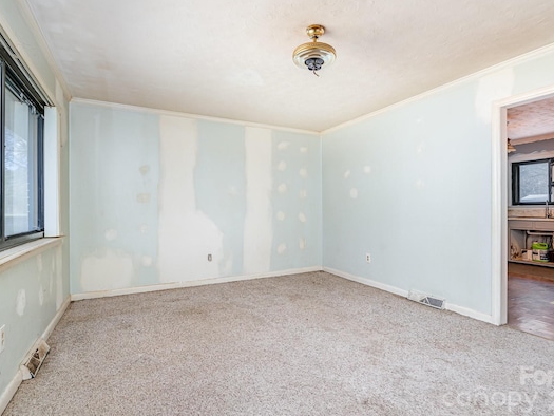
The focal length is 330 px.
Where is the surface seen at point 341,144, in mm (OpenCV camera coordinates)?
(991, -980, 5010)

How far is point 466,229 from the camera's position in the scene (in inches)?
126

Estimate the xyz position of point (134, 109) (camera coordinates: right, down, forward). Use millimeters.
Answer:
(-1796, -1251, 4249)

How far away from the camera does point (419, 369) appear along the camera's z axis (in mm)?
2189

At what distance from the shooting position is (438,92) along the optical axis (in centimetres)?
346

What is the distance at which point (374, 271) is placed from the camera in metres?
4.38

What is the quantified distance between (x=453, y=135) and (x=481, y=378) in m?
2.28

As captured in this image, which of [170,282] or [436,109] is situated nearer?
[436,109]

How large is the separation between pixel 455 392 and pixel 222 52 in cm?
290

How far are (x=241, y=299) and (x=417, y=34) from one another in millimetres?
3176

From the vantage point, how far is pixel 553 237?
575 cm

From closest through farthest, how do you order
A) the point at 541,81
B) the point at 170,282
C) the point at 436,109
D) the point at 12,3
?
1. the point at 12,3
2. the point at 541,81
3. the point at 436,109
4. the point at 170,282

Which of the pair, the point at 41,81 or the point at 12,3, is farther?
the point at 41,81

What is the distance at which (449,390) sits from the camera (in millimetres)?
1929

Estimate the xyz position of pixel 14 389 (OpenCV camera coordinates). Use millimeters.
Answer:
(-1532, 1057, 2025)

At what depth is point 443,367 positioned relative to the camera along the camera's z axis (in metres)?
2.19

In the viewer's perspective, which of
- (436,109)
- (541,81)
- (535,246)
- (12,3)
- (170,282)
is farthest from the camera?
(535,246)

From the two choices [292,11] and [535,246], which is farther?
[535,246]

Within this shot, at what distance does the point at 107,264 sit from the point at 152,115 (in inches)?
76.8

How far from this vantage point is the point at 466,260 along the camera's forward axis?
3.21 meters

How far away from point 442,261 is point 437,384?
175 centimetres

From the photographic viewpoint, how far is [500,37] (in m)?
2.40

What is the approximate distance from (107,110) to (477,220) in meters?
4.34
